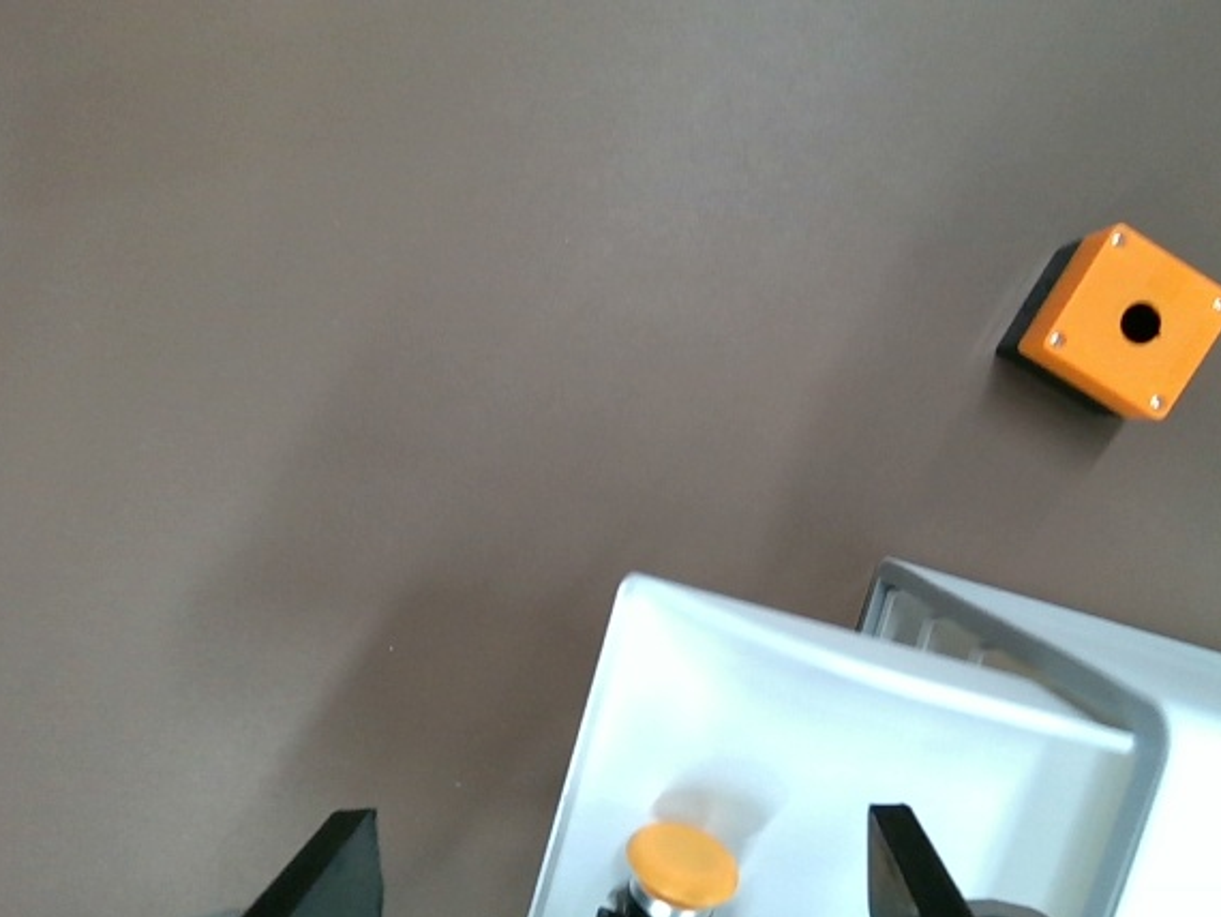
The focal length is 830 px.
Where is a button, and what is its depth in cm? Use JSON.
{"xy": [677, 875], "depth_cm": 26.2}
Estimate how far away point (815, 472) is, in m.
0.49
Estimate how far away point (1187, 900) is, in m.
0.26
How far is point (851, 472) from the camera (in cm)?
49.1
